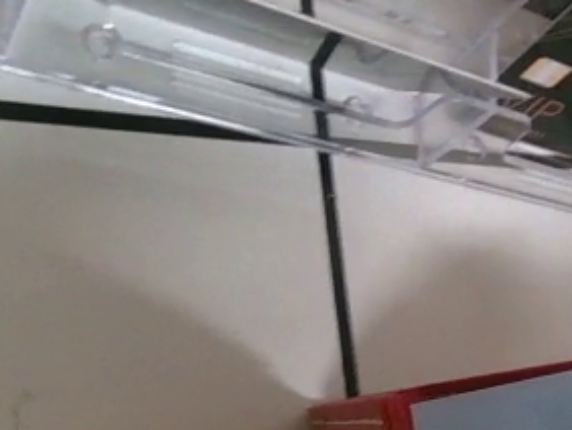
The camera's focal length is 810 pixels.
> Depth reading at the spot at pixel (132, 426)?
About 0.155 metres from the camera.
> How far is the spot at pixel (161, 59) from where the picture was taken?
Maybe 0.178 metres.
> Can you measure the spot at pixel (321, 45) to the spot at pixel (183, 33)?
Looks like 0.034 metres.
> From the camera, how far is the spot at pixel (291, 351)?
0.174 metres.
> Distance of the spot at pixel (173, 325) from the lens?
0.164 metres or so.
